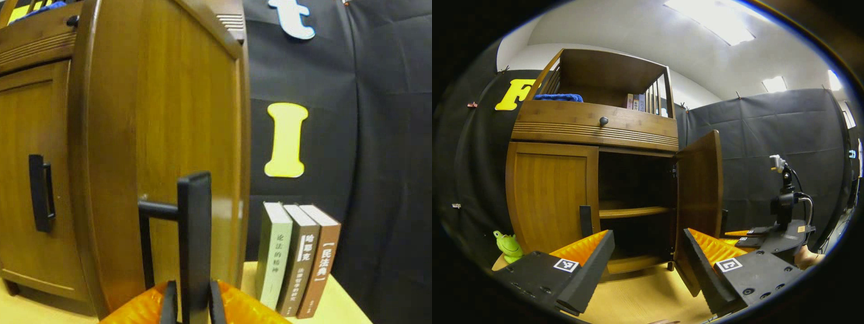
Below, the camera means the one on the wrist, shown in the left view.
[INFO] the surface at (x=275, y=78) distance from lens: 92 centimeters
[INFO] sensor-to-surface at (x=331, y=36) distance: 94 centimeters
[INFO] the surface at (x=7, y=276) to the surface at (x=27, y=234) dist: 20 centimeters
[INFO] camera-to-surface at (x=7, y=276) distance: 37 centimeters
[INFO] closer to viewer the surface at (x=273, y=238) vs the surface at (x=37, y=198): the surface at (x=37, y=198)
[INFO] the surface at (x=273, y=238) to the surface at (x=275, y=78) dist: 73 centimeters
